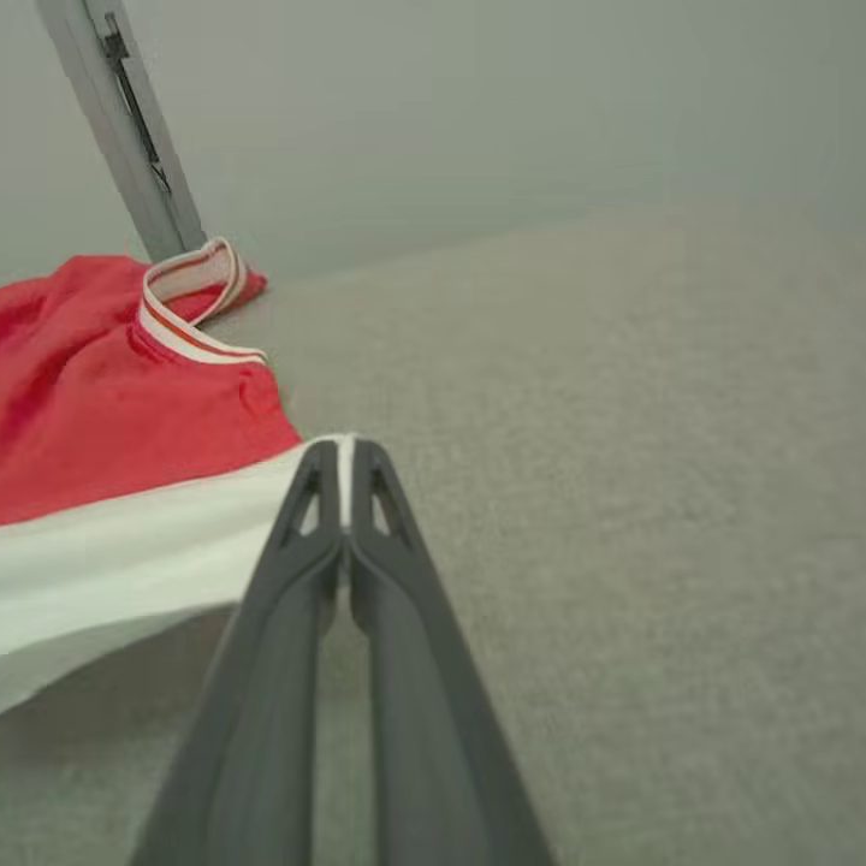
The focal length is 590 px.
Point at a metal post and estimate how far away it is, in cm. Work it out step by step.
Location: (120, 119)
Edge pixels: (94, 133), (158, 106)
Apparent size = √((158 − 94)² + (133 − 106)²) = 69 px
Real size ≈ 6.6 cm
Distance = focal length × real size / apparent size = 590 × 6.6 / 69 = 56.4 cm
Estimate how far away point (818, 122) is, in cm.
55.3
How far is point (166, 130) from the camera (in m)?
0.55
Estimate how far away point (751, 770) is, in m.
0.12
